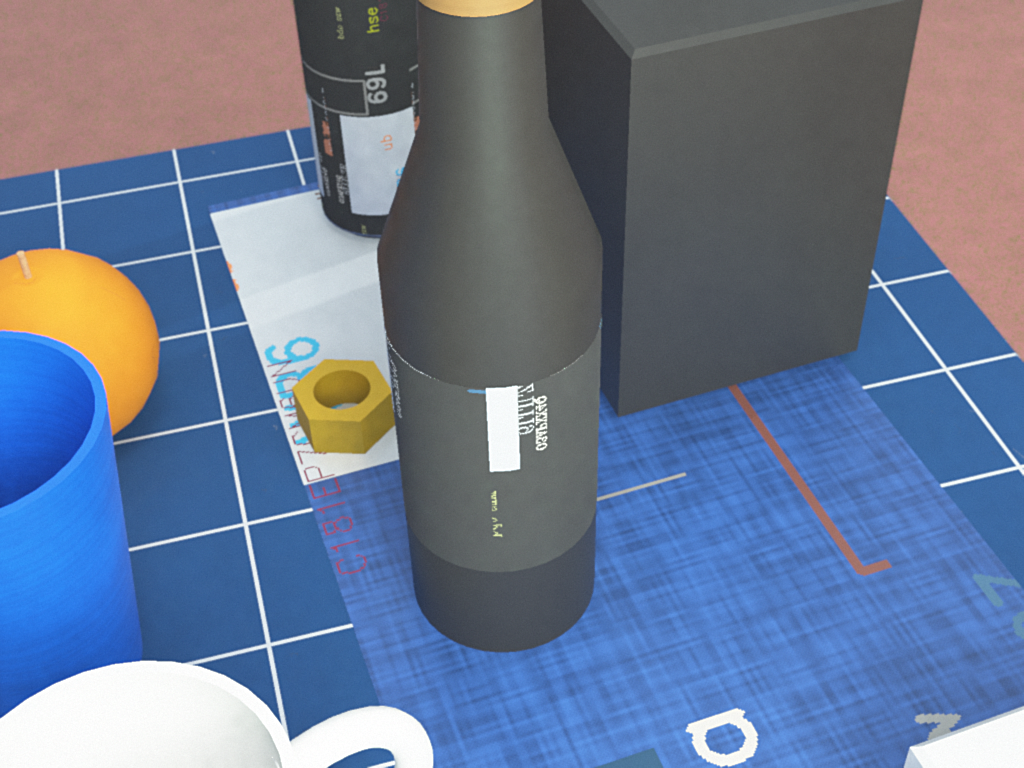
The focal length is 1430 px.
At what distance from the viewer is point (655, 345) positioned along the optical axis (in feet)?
1.66

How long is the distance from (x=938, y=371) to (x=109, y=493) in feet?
1.03

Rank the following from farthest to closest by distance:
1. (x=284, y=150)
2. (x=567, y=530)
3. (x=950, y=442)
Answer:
(x=284, y=150) > (x=950, y=442) > (x=567, y=530)

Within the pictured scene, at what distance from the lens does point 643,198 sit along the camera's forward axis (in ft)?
1.51

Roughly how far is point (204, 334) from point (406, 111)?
12.0 centimetres

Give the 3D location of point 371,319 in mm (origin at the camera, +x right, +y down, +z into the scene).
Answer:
(-56, -26, 572)

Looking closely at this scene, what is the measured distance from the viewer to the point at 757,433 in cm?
52.0

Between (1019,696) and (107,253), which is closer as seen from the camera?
(1019,696)

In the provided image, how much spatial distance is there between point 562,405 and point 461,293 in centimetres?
5.0

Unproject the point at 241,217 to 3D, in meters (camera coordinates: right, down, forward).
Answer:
(-0.118, -0.073, 0.624)

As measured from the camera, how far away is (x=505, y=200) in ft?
1.13

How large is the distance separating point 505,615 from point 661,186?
0.14 meters

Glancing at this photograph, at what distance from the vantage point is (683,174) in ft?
1.51

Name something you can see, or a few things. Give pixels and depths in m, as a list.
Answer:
- nut (348,422): 0.506 m

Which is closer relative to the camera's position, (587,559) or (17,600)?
(17,600)

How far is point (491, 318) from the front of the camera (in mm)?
357

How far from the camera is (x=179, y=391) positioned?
544 millimetres

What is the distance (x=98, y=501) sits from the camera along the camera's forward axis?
0.39 m
